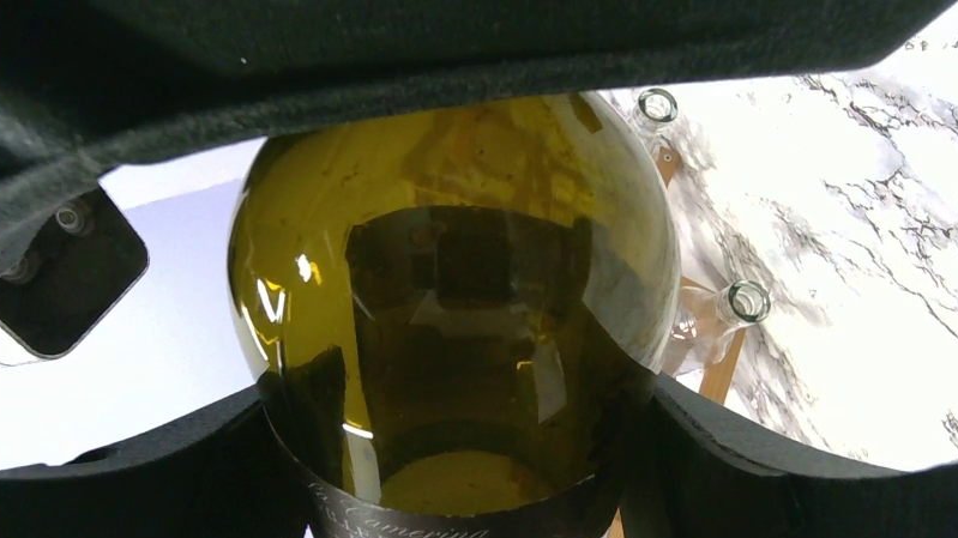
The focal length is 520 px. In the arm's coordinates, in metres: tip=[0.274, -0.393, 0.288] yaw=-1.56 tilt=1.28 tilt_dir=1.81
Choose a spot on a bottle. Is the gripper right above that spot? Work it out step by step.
Bottle: at (457, 274)
Going straight down, the gripper lands: right of the image
Offset right in the image ~ 0.017 m (measured in the arm's xy plane; from this camera angle, the point appears left of the landing spot)
Offset up in the image ~ 0.081 m
Image right, in the arm's axes = (cos(yaw), sin(yaw)) = (cos(-1.56), sin(-1.56)) = (0.011, -1.000)
Image up, in the arm's axes = (-sin(yaw), cos(yaw)) = (1.000, 0.011)
Move = offset right * image right + offset up * image up = 0.017 * (0.011, -1.000) + 0.081 * (1.000, 0.011) = (0.081, -0.016) m
Target = tip + move = (0.274, -0.393) + (0.081, -0.016) = (0.355, -0.409) m
Length of the move = sqrt(0.081**2 + (-0.016)**2) = 0.083 m
Lined up (within 0.02 m)? 0.083 >= 0.02, so no
